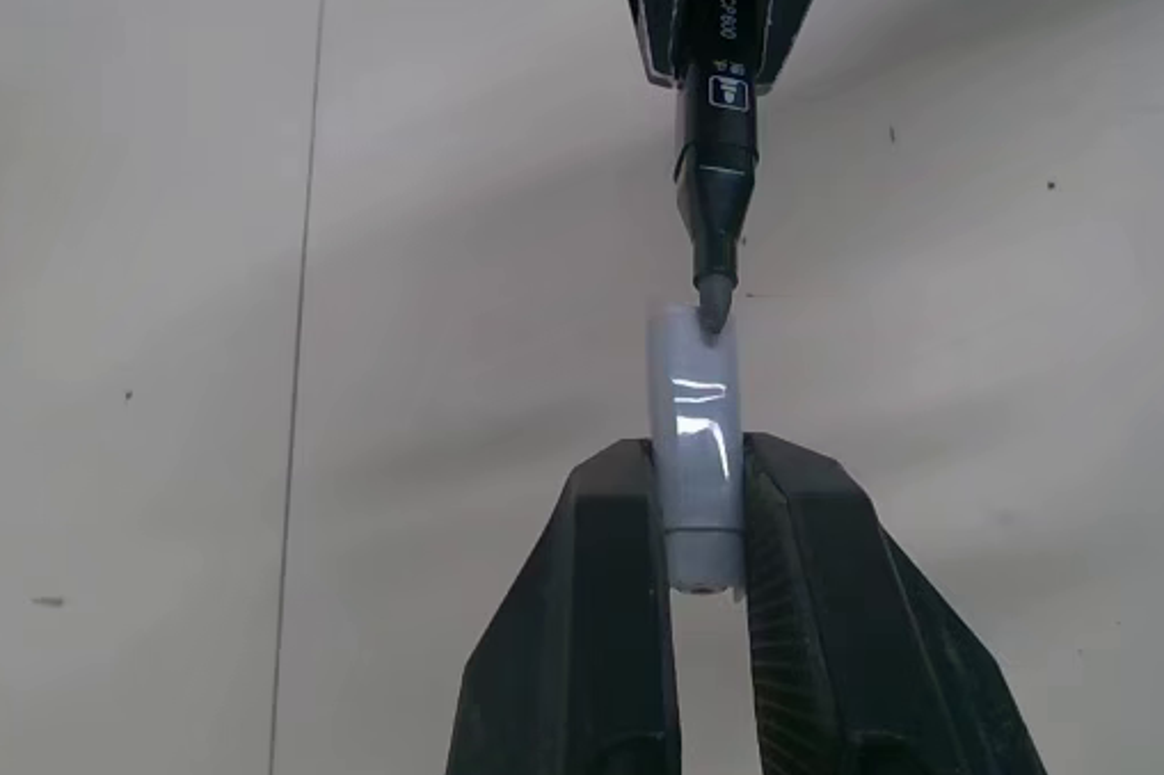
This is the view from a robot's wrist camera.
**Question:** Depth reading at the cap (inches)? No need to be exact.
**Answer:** Maybe 4 inches.

